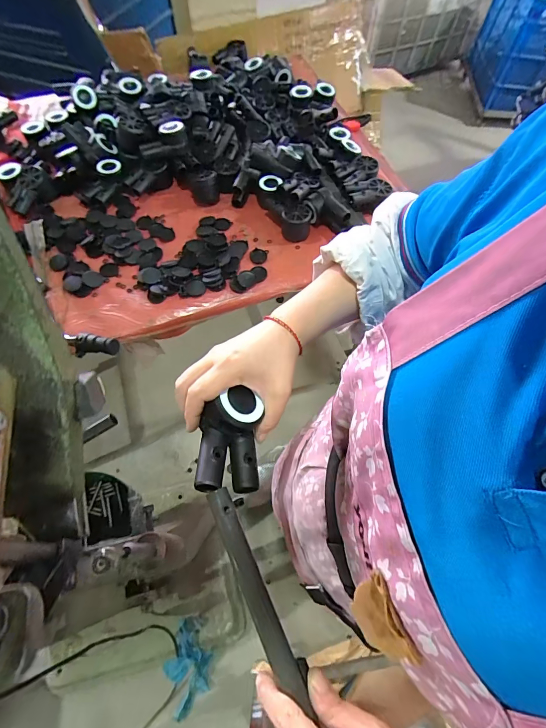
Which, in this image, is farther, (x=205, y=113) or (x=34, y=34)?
(x=34, y=34)

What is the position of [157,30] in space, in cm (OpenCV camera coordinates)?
(-65.4, -188.4, 200.5)

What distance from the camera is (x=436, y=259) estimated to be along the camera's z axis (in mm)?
318

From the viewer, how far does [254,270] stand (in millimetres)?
678

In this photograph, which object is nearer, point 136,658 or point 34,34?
point 136,658

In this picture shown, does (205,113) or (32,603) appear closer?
(32,603)

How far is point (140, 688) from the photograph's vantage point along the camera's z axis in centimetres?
107.4

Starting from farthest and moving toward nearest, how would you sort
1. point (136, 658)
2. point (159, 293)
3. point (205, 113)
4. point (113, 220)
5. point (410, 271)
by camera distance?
point (136, 658) > point (205, 113) > point (113, 220) > point (159, 293) > point (410, 271)

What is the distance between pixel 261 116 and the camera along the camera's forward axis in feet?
2.805

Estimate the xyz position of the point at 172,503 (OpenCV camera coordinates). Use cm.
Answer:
(-33.0, 45.8, 116.7)

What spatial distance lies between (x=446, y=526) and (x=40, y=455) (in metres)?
0.208

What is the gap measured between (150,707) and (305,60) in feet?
6.698

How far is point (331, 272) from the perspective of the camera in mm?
384

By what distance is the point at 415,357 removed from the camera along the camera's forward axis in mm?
209

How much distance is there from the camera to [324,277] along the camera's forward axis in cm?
38.6

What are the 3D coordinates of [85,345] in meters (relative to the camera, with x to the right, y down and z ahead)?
(-0.286, -0.029, 0.541)

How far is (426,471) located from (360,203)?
0.675 metres

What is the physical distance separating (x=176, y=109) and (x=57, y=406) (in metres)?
0.843

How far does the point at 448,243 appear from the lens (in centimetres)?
29.8

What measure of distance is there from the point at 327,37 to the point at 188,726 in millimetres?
2150

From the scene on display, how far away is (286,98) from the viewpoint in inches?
35.93

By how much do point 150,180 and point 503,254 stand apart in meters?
0.754

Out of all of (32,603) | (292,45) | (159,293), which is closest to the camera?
(32,603)
